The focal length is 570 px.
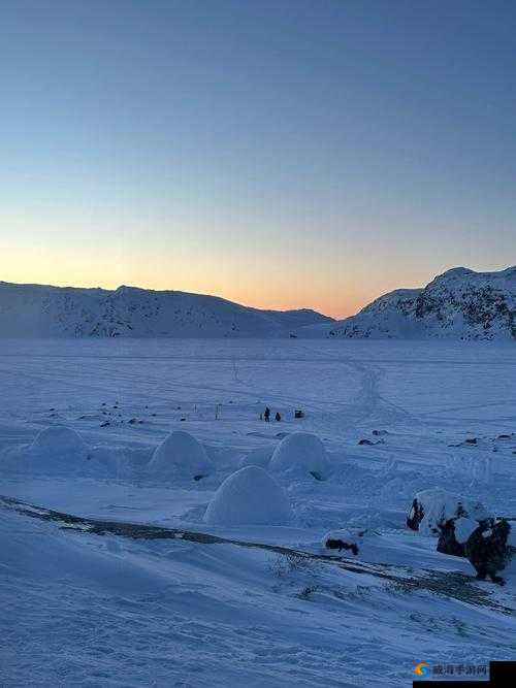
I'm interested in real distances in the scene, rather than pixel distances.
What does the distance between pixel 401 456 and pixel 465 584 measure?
10.2 metres

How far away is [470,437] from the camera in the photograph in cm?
2200

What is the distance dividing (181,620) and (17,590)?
52.8 inches

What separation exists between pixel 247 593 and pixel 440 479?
11484 millimetres

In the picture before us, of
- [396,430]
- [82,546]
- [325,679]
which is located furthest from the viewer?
[396,430]

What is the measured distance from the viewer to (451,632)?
571 centimetres

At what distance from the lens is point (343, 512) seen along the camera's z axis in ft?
42.8

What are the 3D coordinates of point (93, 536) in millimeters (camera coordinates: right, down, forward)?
(-1940, 2274, 6688)

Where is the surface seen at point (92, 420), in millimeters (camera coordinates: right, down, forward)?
(-7279, 3356, 24938)

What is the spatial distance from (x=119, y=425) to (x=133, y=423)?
75 centimetres

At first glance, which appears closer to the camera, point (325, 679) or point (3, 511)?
point (325, 679)

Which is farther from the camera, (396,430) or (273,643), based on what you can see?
(396,430)

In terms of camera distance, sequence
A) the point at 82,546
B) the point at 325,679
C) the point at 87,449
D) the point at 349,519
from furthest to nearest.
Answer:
the point at 87,449 → the point at 349,519 → the point at 82,546 → the point at 325,679

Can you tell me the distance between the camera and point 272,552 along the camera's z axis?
24.9ft

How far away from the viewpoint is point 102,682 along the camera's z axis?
344cm

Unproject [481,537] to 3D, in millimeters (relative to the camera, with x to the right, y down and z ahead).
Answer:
(3753, 3259, 9531)

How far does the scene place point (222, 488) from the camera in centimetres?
1195

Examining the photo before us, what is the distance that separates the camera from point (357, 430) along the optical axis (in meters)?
24.1

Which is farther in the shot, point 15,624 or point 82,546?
point 82,546

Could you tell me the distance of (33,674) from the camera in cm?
343

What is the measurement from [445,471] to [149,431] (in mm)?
11551

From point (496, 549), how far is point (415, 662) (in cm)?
553

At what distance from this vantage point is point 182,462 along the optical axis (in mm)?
16938
